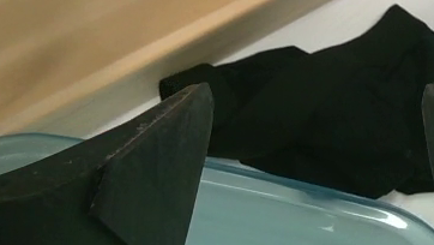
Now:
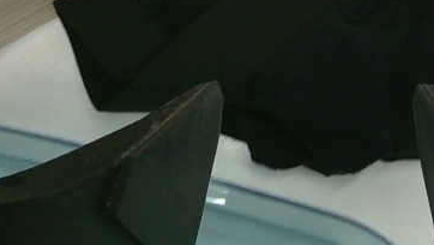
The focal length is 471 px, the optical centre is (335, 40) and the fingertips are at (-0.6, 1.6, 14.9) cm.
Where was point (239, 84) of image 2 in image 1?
[296, 127]
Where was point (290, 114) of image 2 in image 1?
[339, 146]
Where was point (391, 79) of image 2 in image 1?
[408, 117]
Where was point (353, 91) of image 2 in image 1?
[382, 125]
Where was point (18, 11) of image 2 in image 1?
[133, 88]
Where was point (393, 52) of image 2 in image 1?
[408, 98]
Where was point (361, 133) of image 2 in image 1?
[391, 157]
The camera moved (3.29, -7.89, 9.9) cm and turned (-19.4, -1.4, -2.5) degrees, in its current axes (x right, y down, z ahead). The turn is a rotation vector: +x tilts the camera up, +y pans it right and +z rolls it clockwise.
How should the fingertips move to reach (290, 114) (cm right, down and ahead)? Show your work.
Match in image 1: (339, 146)
Lens distortion: small
With the camera's turn undone = (339, 146) rotated by (19.4, 1.4, 2.5) degrees = (349, -15)
Parallax in y = -15 - 114 = -129 px
Pixels from centre = -15 - 40 = -55 px
Depth = (focal length · move down - pixels from centre · move ahead) / parallax = (471 · (-7.89) - (-55) · 9.9) / (-129) = (-3716.19 - (-544.5)) / (-129) = -3171.69 / (-129) = 24.6 cm
Right of the camera = (x - centre x) · depth / focal length = (290 - 335) · 24.6 / 471 = -2.4 cm
Down from the camera = (y - centre y) · depth / focal length = (114 - 40) · 24.6 / 471 = 3.9 cm
From the fingertips = (right, down, depth) - fingertips = (-2.4, 3.9, 24.6) - (-0.6, 1.6, 14.9) = (-1.8, 2.3, 9.7) cm
Between the fingers? no
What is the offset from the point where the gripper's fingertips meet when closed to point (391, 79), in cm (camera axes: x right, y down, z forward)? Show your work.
Match in image 1: (408, 117)
Lens distortion: small
With the camera's turn undone = (408, 117) rotated by (19.4, 1.4, 2.5) degrees = (420, -41)
Parallax in y = -41 - 79 = -120 px
Pixels from centre = -41 - 40 = -81 px
Depth = (focal length · move down - pixels from centre · move ahead) / parallax = (471 · (-7.89) - (-81) · 9.9) / (-120) = (-3716.19 - (-801.9)) / (-120) = -2914.29 / (-120) = 24.3 cm
Right of the camera = (x - centre x) · depth / focal length = (391 - 335) · 24.3 / 471 = 2.9 cm
Down from the camera = (y - centre y) · depth / focal length = (79 - 40) · 24.3 / 471 = 2.0 cm
From the fingertips = (right, down, depth) - fingertips = (2.9, 2.0, 24.3) - (-0.6, 1.6, 14.9) = (3.5, 0.4, 9.4) cm
Between the fingers? no
